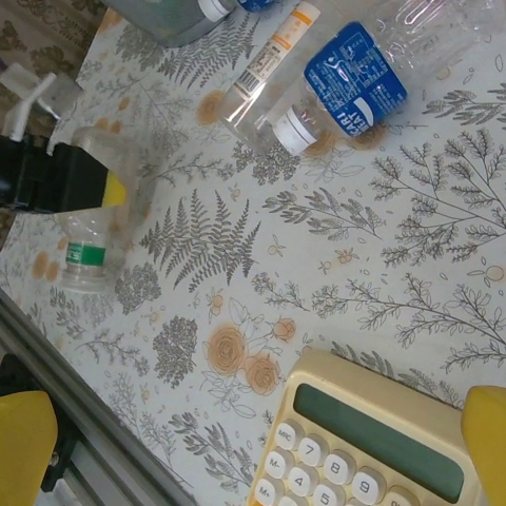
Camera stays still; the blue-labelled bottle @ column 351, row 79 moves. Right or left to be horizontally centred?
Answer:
Left.
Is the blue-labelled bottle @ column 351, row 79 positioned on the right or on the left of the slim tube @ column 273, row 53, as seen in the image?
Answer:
Right.
